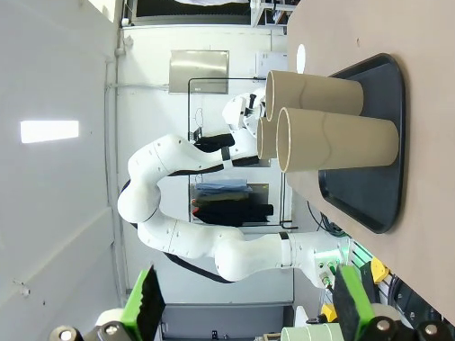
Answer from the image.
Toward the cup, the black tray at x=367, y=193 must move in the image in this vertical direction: up.
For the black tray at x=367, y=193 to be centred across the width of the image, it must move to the left.
